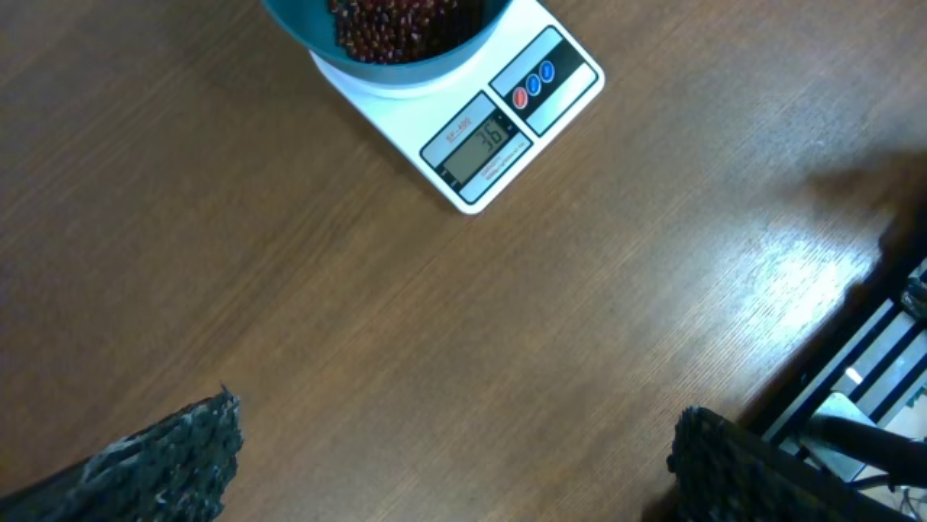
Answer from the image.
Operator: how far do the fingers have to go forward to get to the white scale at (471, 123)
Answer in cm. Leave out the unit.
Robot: 28.7
